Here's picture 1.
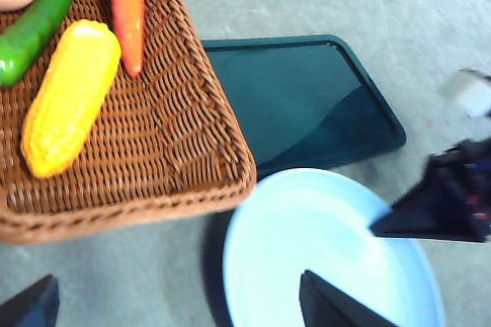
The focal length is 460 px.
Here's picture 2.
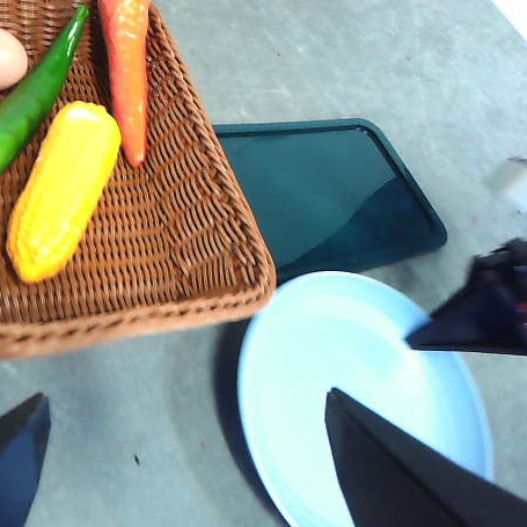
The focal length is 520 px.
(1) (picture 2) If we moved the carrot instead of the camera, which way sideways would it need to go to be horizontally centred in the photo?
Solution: right
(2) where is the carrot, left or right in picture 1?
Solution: left
